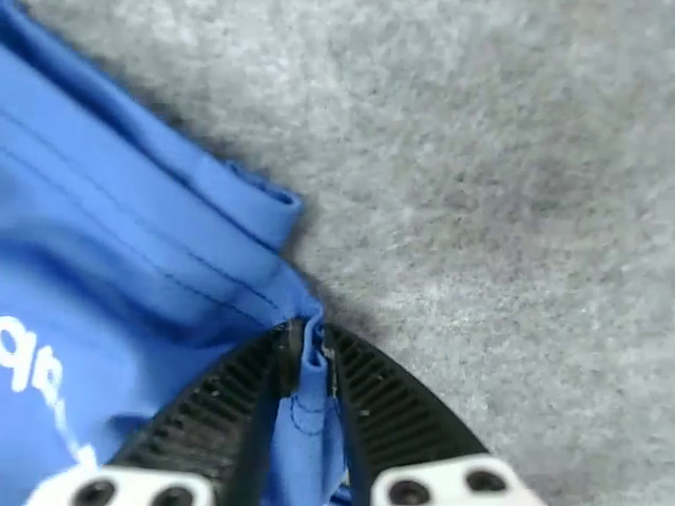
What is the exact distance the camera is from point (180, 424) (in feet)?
0.29

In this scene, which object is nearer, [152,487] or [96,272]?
[152,487]

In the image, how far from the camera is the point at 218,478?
77 mm

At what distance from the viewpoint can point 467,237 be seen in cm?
13.0

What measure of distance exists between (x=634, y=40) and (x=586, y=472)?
6.25 inches

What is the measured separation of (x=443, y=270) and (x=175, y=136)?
79mm

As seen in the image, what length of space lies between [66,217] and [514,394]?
0.15 metres

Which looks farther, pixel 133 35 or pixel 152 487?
pixel 133 35

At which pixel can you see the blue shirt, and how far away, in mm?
(117, 286), 125 mm

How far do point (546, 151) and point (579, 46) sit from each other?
24 millimetres

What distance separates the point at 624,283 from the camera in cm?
13.9

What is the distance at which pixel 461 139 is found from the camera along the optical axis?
0.380ft

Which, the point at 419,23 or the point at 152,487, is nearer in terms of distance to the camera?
the point at 152,487

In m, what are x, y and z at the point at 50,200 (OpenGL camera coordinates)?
(-0.067, 0.011, -0.117)

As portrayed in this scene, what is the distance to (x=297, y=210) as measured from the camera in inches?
4.76

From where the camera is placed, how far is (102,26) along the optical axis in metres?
0.10

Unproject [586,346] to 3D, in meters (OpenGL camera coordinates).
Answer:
(0.082, -0.031, -0.152)

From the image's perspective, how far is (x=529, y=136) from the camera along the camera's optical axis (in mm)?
116
